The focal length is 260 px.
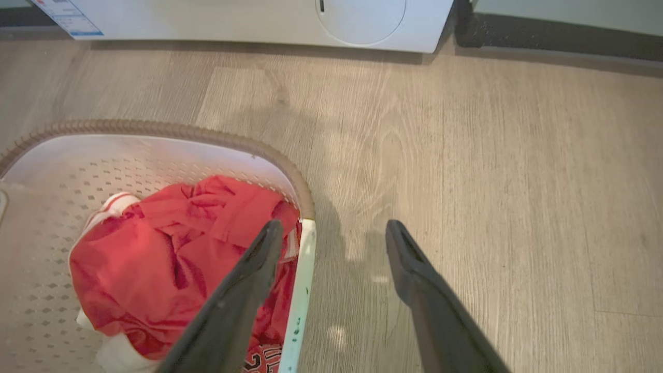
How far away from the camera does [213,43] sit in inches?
17.24

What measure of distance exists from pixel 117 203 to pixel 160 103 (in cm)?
19.5

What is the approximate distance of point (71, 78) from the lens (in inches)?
17.58

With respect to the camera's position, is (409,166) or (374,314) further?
(409,166)

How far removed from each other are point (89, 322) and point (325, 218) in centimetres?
27.4

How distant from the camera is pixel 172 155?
0.241 metres

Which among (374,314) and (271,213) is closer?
(271,213)

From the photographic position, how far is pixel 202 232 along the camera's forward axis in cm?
25.8

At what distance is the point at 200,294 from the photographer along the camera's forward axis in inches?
9.58

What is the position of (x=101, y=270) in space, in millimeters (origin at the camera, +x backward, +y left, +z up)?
(-255, 233, -89)

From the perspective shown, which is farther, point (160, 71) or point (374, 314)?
point (160, 71)

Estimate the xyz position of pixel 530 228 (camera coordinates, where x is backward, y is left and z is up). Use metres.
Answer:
(-0.317, -0.256, -0.056)

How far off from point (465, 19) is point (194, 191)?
40.7 cm

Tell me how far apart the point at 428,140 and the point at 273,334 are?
0.308 metres

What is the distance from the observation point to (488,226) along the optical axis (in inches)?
12.67

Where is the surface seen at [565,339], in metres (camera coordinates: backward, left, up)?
(-0.277, -0.271, -0.178)

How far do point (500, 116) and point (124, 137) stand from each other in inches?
18.16

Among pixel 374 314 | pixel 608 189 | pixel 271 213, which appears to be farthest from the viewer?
pixel 608 189

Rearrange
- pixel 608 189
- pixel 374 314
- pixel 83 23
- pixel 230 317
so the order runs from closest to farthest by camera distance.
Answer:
pixel 230 317 < pixel 374 314 < pixel 608 189 < pixel 83 23

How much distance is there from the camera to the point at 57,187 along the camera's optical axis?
0.244m

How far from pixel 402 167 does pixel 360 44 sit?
18.8cm

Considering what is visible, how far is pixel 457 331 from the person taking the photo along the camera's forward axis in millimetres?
61

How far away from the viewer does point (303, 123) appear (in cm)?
38.1
